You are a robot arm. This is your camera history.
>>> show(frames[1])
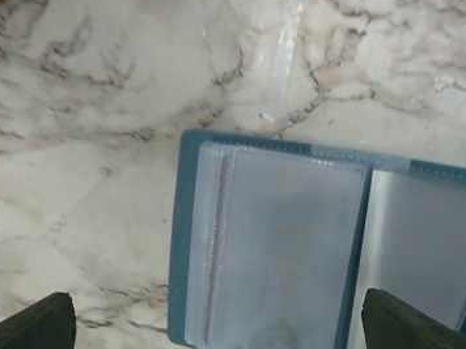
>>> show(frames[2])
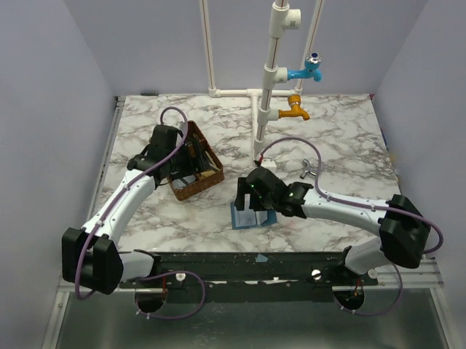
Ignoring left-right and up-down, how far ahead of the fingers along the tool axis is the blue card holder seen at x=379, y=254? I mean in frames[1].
Ignoring sideways offset, the blue card holder seen at x=379, y=254 is ahead of the fingertips along the gripper's pointing direction by 4.0 cm.
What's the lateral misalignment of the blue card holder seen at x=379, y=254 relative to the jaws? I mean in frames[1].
Laterally, the blue card holder seen at x=379, y=254 lies away from the gripper tips by 6.0 cm right.
